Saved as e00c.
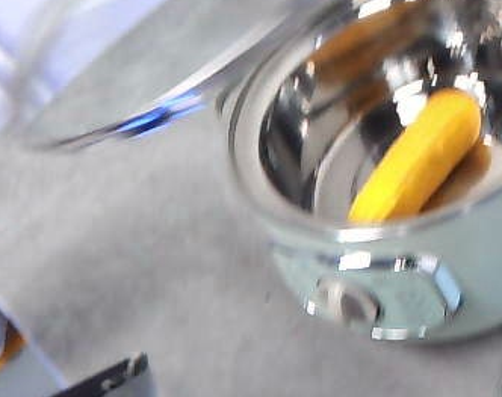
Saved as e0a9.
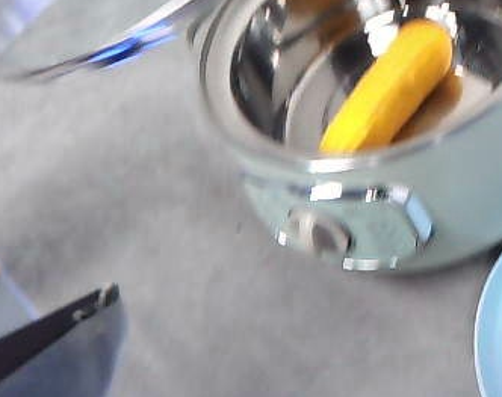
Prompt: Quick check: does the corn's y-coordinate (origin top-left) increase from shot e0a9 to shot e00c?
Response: Yes

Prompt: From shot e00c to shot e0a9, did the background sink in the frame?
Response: No

